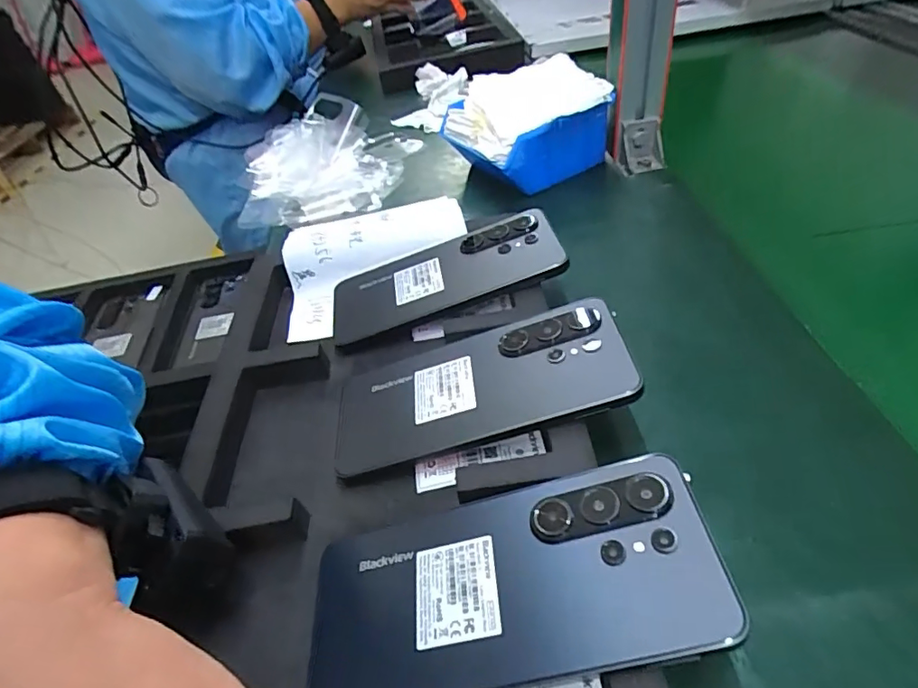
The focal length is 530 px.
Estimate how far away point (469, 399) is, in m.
0.297
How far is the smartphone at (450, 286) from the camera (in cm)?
38.2
